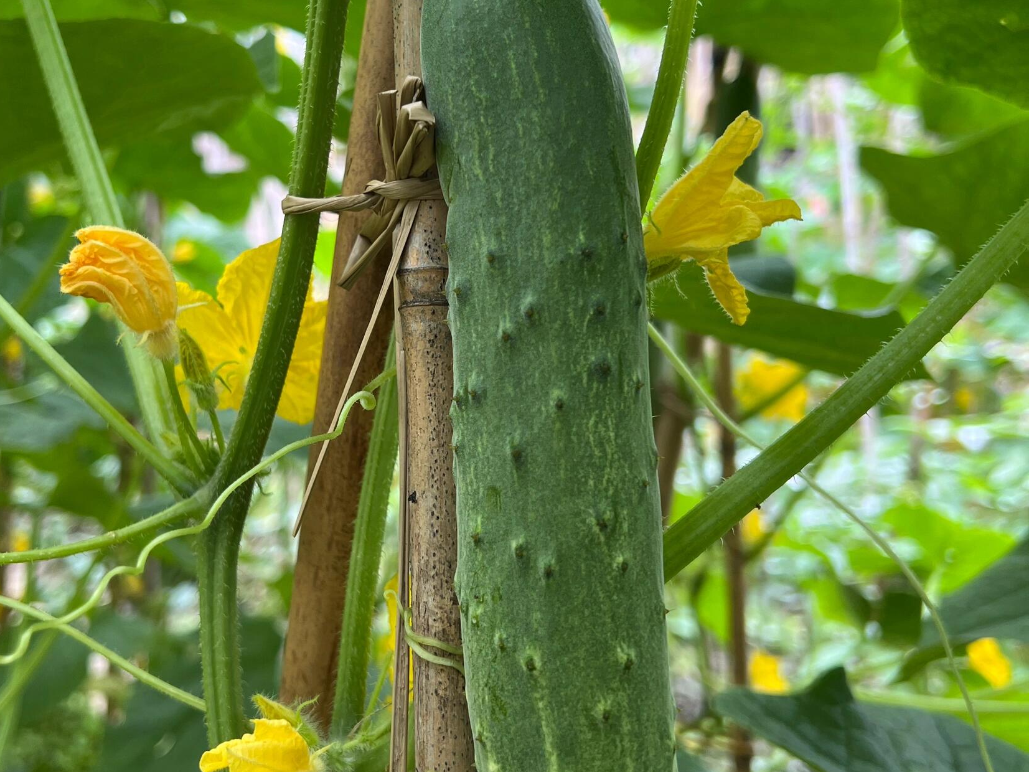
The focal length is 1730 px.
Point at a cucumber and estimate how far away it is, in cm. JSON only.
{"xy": [549, 431], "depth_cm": 32.9}
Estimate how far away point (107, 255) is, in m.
0.391
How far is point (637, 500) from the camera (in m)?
0.333
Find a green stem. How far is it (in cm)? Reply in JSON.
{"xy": [33, 17], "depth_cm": 44.6}
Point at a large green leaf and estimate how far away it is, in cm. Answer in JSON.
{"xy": [110, 88], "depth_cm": 53.1}
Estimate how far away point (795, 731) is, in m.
0.467
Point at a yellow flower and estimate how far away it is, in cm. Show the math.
Location: (714, 216)
Opposite edges: (669, 274), (751, 116)
Span in pixels = sqrt((751 - 669)**2 + (274 - 116)**2) = 178 px
Real span ~ 3.9 cm
Distance from the camera = focal length * real span / span in pixels = 1730 * 3.9 / 178 = 37.9 cm
